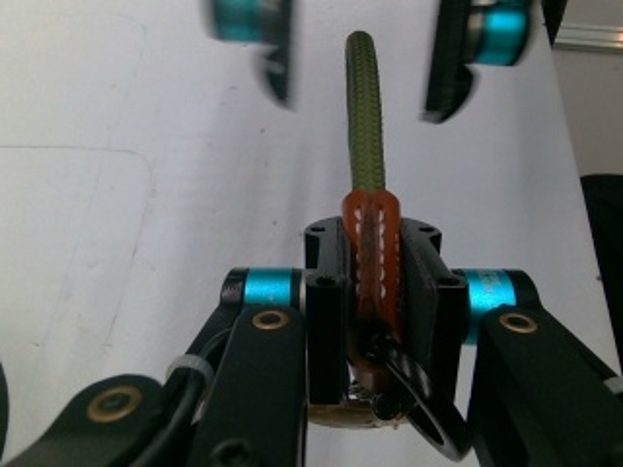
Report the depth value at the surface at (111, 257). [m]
0.252 meters.
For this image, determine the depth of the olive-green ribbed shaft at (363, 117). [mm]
105 millimeters.
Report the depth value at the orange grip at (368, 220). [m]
0.095 meters.
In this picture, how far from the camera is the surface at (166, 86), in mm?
305 millimeters.
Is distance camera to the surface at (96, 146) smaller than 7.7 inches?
No.
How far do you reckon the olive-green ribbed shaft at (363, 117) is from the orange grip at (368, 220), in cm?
2.8 centimeters.
